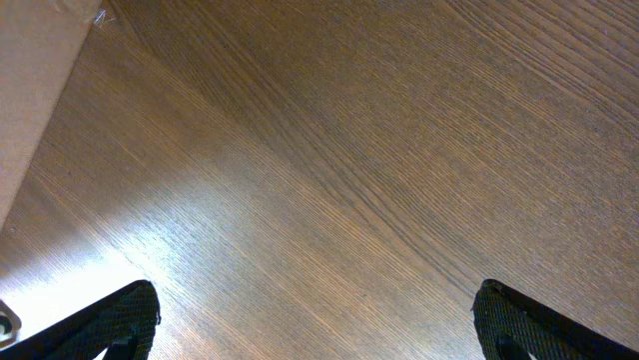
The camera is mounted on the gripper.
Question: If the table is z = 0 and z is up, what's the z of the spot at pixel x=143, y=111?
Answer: Measured up from the table, the spot at pixel x=143, y=111 is at 0.0cm.

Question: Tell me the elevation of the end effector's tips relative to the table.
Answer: The fingertips are 18.4cm off the table.

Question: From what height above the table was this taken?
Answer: The camera is 27.1cm above the table.

